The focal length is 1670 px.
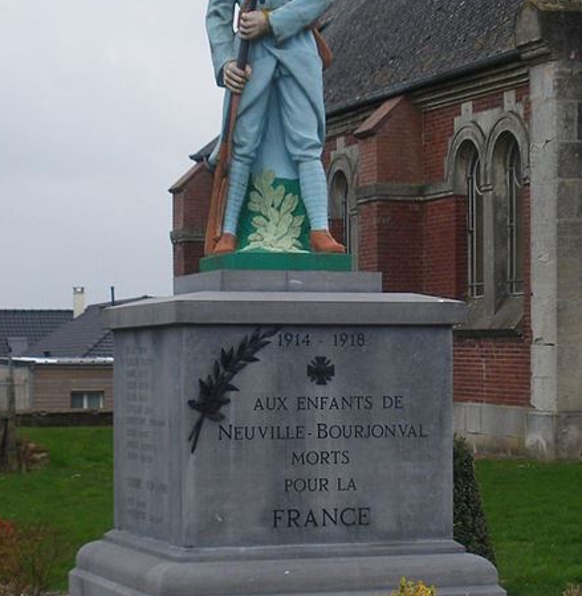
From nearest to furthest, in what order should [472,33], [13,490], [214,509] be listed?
[214,509]
[13,490]
[472,33]

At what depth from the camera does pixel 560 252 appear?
24.9 meters

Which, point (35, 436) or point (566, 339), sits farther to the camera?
point (35, 436)

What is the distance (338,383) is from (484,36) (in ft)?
60.2

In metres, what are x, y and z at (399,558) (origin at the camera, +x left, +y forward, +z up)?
(-0.72, 11.05, -1.73)

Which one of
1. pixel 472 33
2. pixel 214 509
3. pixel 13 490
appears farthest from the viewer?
pixel 472 33

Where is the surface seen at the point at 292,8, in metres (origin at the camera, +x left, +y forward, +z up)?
(-0.01, 12.03, 2.08)

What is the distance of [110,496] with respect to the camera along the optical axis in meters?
22.8

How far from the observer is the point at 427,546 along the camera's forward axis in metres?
11.2

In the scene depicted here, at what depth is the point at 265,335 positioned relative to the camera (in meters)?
11.0

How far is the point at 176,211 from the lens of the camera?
39.7m

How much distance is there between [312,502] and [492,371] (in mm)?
16373

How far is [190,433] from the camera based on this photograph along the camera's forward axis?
10.9 metres

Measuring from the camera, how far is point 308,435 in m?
11.1

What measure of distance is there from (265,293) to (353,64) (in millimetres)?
23426

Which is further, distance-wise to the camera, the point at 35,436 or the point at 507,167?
the point at 35,436

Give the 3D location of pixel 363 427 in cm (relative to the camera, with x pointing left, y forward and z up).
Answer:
(-49, 1117, -87)

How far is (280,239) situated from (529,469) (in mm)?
11940

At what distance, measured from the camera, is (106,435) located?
3382cm

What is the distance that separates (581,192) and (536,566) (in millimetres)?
11447

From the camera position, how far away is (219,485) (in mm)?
10894

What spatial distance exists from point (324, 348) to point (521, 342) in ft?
51.0
